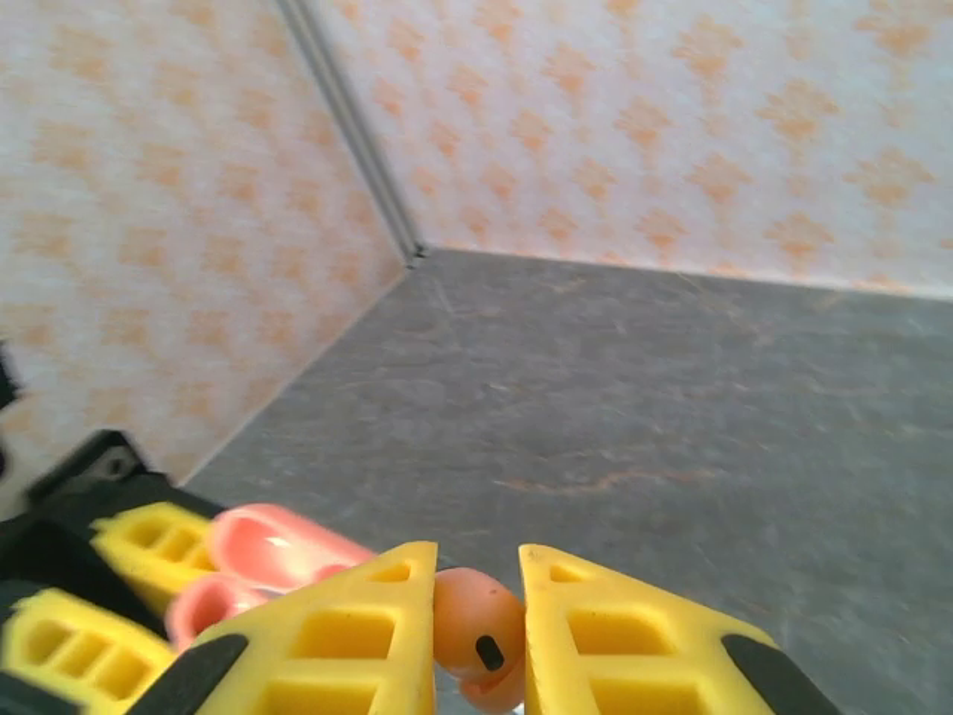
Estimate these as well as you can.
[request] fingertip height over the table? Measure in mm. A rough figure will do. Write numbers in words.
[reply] Three hundred ten millimetres.
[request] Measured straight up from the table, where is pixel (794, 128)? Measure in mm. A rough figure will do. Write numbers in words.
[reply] One hundred forty-five millimetres.
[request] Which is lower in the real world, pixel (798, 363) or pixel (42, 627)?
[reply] Pixel (798, 363).
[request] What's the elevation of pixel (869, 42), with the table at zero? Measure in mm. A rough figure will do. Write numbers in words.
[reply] Two hundred seven millimetres.
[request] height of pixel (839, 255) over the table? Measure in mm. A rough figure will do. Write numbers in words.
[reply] Nineteen millimetres.
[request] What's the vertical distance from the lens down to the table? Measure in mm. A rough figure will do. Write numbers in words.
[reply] Three hundred ninety-two millimetres.
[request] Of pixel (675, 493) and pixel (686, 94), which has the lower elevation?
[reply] Pixel (675, 493).
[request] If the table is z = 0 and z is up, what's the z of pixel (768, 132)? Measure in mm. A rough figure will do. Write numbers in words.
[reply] One hundred forty-three millimetres.
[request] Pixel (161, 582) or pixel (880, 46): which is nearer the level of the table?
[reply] Pixel (880, 46).
